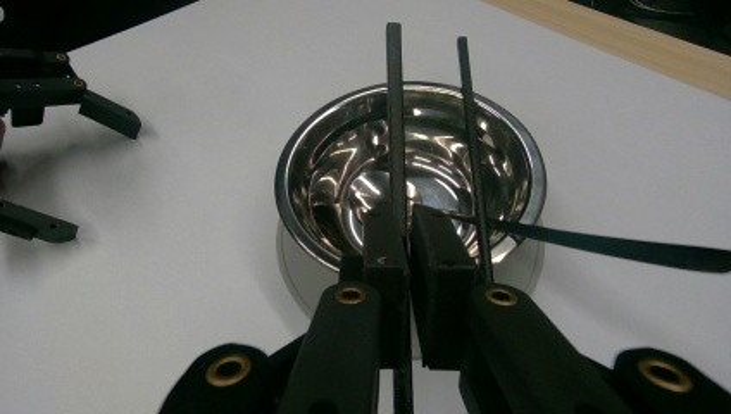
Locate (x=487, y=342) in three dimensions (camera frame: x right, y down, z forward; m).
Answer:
(0.020, 0.022, 0.060)

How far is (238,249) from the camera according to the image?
0.771 feet

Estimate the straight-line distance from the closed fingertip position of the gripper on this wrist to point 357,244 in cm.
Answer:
10.7

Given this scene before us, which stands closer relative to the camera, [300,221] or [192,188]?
[300,221]

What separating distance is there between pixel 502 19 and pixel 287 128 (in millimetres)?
235

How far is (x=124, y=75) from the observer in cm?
35.9

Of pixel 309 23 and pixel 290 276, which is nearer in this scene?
pixel 290 276

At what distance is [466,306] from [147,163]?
290 millimetres

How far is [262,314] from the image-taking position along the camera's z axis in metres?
0.21

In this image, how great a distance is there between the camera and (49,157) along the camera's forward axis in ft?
0.99

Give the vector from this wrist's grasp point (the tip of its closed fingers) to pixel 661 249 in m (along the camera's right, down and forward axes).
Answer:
(0.088, 0.007, 0.009)

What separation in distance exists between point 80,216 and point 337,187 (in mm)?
187

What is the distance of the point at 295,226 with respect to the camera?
0.18 m

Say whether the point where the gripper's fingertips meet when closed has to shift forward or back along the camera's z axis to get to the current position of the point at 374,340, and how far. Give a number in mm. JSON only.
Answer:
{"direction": "back", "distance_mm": 55}

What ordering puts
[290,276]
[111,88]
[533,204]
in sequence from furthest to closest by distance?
[111,88] → [290,276] → [533,204]

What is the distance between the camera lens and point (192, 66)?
357mm

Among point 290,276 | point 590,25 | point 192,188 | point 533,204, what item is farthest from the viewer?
point 590,25

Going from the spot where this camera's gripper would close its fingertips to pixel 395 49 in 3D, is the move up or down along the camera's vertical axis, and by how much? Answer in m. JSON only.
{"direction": "up", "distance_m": 0.071}

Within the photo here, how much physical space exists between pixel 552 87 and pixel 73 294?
366 millimetres

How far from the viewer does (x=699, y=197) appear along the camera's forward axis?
228 mm

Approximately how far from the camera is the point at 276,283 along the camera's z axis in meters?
0.22

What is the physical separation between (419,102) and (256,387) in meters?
0.21

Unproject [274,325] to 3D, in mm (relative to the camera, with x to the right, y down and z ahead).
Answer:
(-49, 65, 205)

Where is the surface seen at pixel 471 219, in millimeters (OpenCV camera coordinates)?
(60, 7, 212)

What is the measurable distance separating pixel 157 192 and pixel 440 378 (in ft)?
0.74

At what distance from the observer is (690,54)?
1.111 feet

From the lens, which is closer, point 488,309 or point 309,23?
point 488,309
